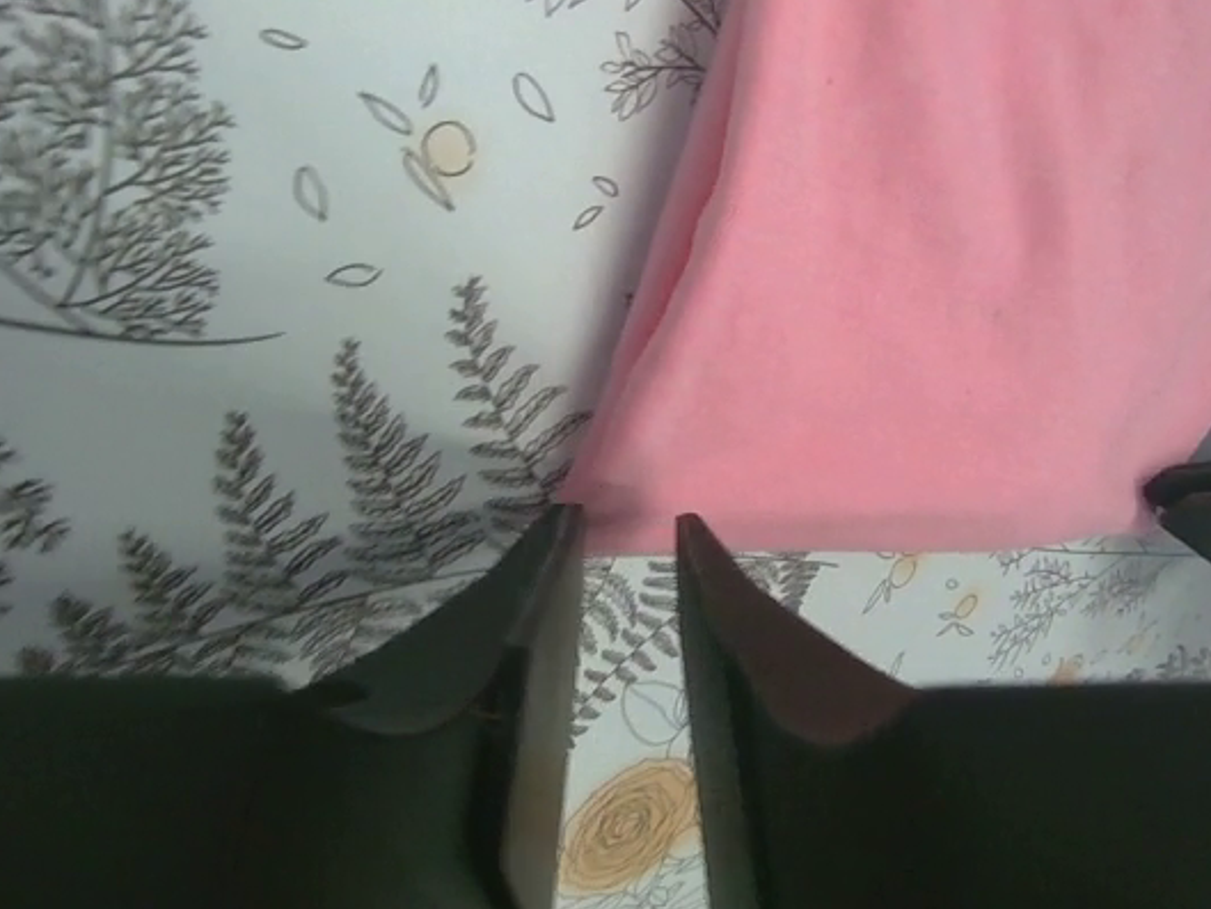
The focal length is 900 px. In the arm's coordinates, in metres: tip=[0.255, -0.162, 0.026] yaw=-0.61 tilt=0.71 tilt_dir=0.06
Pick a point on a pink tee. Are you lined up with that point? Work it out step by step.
Pink tee: at (1031, 149)
Where the gripper would land, going straight down: (606, 518)
Gap right in the image ≈ 0.088 m
Gap up in the image ≈ 0.054 m
Image right, in the arm's axes = (cos(yaw), sin(yaw)) = (cos(-0.61), sin(-0.61)) = (0.820, -0.573)
Image up, in the arm's axes = (-sin(yaw), cos(yaw)) = (0.573, 0.820)
Move = gap right × image right + gap up × image up = 0.088 × (0.820, -0.573) + 0.054 × (0.573, 0.820) = (0.103, -0.006) m
Goal = tip + move = (0.255, -0.162) + (0.103, -0.006) = (0.358, -0.168) m
Length of the move = √(0.103² + (-0.006)²) = 0.103 m
Lined up (within 0.02 m)? 0.103 ≥ 0.02, so no
